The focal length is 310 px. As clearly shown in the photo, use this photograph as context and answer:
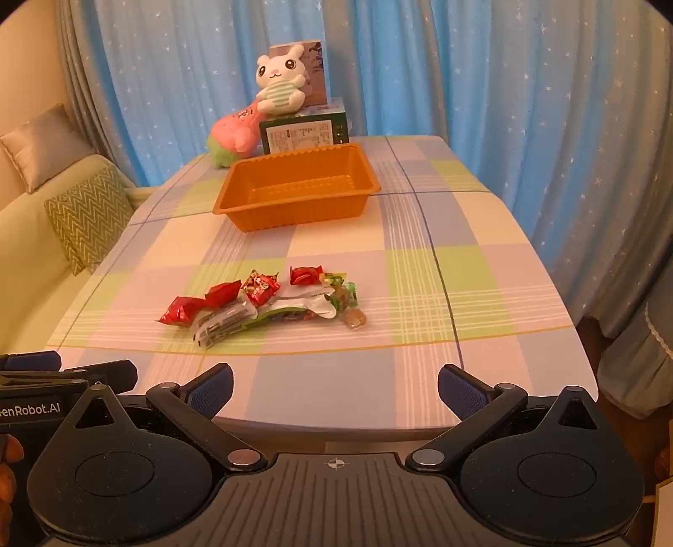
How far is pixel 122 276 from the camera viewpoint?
1.572 ft

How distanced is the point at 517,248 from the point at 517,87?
0.626 m

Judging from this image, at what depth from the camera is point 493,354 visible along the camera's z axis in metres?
0.309

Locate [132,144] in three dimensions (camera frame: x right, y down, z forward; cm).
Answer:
(-103.2, -74.1, 122.4)

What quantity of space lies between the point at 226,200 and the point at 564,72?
1015 mm

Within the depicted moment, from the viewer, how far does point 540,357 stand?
0.294 metres

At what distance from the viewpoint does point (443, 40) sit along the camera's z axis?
0.650 m

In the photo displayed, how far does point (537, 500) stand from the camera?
0.125 ft

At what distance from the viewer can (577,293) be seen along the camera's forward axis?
1.027 metres

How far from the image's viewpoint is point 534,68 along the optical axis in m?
0.599

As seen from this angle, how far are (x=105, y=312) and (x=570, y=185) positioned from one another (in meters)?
1.326

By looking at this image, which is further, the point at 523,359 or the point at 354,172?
the point at 354,172

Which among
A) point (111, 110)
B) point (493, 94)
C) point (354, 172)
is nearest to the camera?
point (354, 172)

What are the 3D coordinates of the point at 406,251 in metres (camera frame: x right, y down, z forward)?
(0.102, -0.057, 0.449)

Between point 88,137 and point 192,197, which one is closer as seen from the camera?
point 192,197

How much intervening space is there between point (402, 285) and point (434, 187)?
29.3 centimetres

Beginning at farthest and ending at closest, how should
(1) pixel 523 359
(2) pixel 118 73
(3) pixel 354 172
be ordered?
(2) pixel 118 73 → (3) pixel 354 172 → (1) pixel 523 359

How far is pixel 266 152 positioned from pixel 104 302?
492 mm

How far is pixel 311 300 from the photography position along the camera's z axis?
0.366m

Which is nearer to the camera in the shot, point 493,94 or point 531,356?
point 531,356

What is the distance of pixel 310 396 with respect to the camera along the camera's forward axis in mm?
300

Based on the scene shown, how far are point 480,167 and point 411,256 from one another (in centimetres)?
73.8

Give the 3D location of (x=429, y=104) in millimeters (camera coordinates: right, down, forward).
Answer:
(285, -568, 810)
